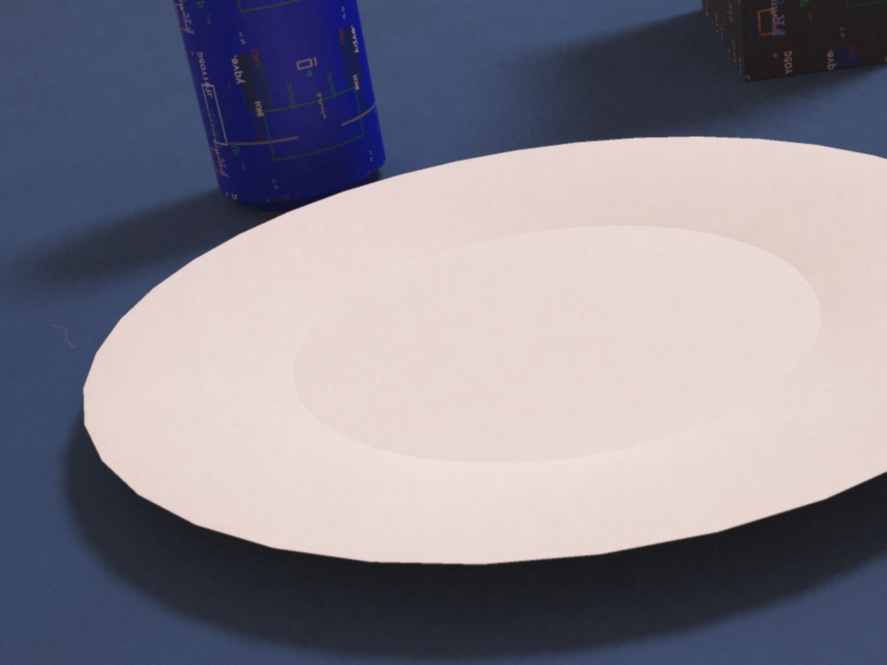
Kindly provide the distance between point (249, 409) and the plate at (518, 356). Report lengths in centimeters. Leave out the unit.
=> 6.5
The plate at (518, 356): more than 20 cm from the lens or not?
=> Yes.
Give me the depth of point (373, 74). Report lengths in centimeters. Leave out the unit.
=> 60.8
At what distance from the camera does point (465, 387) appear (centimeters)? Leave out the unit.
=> 29.3
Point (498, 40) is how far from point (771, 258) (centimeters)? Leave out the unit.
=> 33.2
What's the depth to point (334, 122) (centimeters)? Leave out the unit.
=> 42.8
